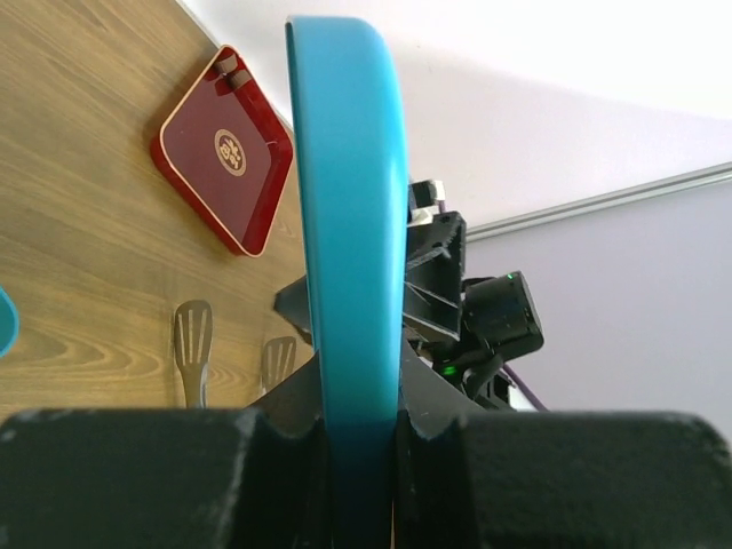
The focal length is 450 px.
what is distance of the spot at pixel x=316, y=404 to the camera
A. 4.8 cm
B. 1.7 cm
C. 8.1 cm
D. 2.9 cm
C. 8.1 cm
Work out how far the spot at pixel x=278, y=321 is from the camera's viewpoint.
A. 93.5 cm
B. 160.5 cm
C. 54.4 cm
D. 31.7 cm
C. 54.4 cm
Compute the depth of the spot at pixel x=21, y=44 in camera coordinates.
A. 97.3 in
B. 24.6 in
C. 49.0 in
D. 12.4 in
D. 12.4 in
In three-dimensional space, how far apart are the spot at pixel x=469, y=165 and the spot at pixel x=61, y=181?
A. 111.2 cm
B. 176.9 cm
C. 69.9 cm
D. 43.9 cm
C. 69.9 cm
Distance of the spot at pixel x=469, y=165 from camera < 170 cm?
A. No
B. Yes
B. Yes
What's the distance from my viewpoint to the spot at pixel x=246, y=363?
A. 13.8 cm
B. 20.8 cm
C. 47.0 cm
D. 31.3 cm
C. 47.0 cm
